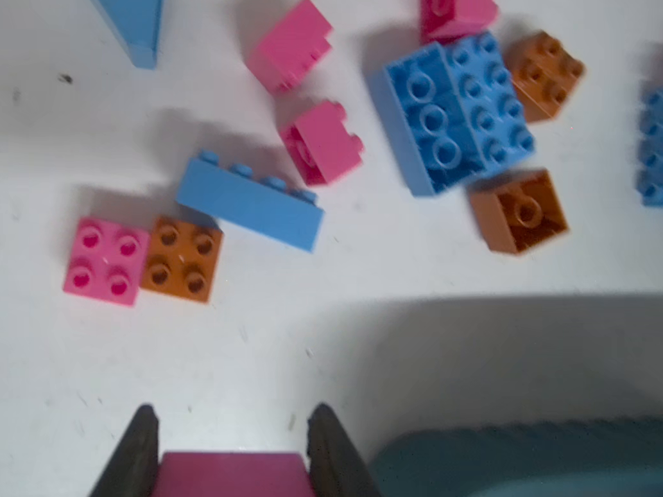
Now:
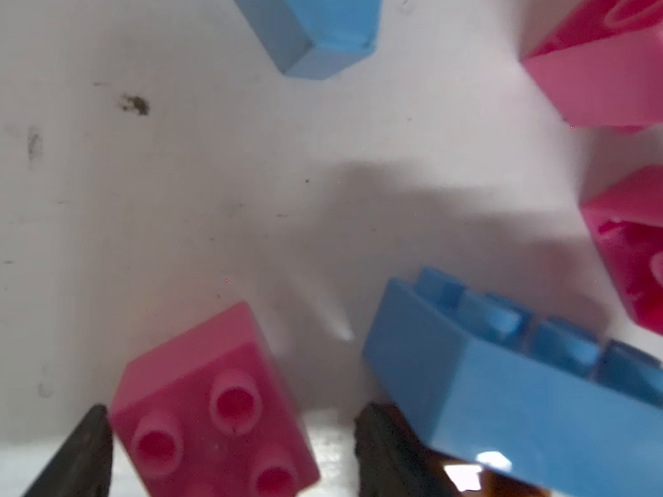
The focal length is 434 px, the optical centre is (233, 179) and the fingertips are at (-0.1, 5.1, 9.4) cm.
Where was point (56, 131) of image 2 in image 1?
[27, 89]
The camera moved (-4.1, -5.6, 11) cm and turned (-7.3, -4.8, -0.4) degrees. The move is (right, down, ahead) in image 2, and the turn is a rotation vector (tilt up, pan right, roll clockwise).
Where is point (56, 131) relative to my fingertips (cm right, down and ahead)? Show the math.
Same point in image 1: (27, 89)
Lens distortion: small, but non-square pixels can throw off triangulation
Depth by eye: about 9.6 cm
Right of the camera = (x - centre x) * depth / focal length = (56 - 233) * 9.6 / 434 = -3.9 cm
Down from the camera = (y - centre y) * depth / focal length = (131 - 179) * 9.6 / 434 = -1.1 cm
Offset = (right, down, depth) - fingertips = (-3.9, -1.1, 9.6) - (-0.1, 5.1, 9.4) = (-3.8, -6.2, 0.2) cm
Between the fingers? no
